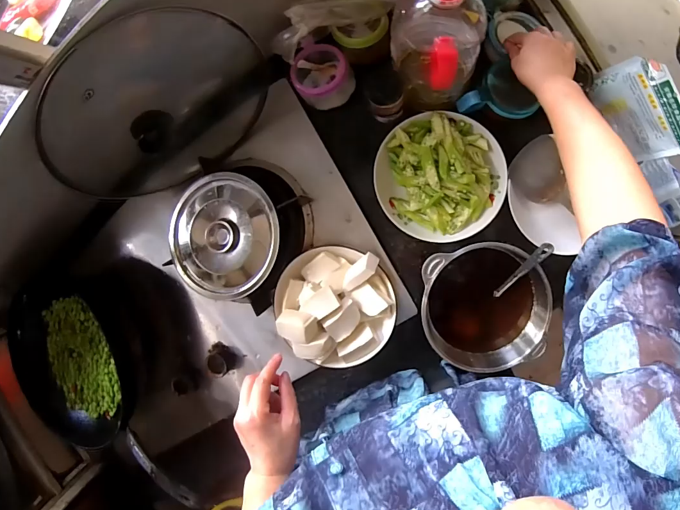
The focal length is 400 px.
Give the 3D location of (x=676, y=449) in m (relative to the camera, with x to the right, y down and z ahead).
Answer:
(0.155, 0.089, 0.118)

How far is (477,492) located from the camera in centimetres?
19.9

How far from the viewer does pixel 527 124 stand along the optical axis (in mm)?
530

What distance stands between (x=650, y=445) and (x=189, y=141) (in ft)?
2.186

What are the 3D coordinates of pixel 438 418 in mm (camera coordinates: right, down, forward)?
(68, 117, 260)

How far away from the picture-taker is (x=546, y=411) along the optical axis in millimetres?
209

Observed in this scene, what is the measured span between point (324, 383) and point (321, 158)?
0.364 m

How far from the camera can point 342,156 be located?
60.3 cm

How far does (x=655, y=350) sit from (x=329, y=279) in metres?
0.437

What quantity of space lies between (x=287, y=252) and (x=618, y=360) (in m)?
0.462

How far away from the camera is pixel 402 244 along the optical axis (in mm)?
600

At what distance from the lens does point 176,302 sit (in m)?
0.692

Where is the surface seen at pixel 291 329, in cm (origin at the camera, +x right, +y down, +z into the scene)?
(-7.0, 10.4, 55.1)

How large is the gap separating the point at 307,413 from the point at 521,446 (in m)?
0.502

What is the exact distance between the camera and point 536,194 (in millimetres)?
516

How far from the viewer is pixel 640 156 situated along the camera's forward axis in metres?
0.442

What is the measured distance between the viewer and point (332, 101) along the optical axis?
22.37 inches
